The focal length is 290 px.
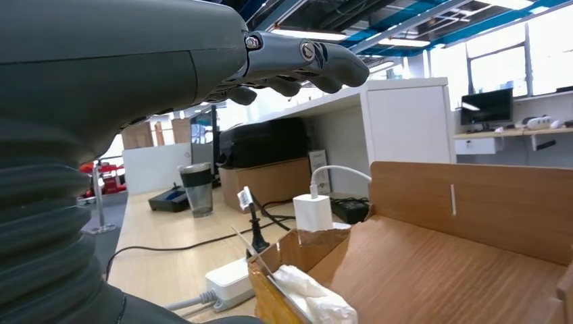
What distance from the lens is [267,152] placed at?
0.737 metres
